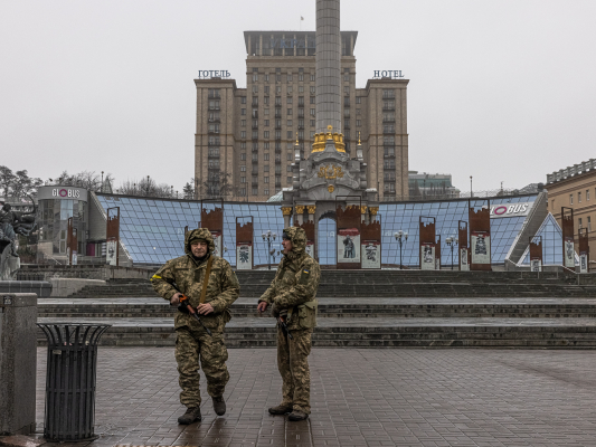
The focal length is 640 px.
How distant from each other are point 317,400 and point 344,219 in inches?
1033

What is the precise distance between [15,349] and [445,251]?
5530cm

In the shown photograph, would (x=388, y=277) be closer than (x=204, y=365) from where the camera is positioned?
No

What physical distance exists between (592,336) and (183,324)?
1001cm

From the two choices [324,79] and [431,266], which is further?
[324,79]

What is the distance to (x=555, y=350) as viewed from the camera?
12484 millimetres

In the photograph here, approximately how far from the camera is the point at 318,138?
50.9 meters

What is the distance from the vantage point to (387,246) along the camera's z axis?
2394 inches

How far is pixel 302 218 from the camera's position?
4826 cm

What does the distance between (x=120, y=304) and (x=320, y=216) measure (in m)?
31.8

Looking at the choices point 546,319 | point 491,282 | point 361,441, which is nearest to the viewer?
point 361,441

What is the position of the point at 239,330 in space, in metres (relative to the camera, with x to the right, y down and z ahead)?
(-1.19, 2.19, 13.10)

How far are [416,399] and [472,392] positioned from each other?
2.78 feet

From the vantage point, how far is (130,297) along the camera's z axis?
23214 millimetres

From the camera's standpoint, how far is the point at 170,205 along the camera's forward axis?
61.4 metres

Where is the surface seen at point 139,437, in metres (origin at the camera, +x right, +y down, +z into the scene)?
(-1.32, 1.79, 5.30)

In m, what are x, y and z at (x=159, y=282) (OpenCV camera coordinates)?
(-1.29, 0.55, 5.94)

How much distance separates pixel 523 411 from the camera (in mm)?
6492

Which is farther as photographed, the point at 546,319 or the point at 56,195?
the point at 56,195

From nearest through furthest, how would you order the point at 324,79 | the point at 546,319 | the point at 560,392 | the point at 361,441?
the point at 361,441
the point at 560,392
the point at 546,319
the point at 324,79

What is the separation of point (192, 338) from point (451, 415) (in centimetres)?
266

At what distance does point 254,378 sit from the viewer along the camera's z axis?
862cm

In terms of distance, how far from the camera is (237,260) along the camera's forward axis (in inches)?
1343
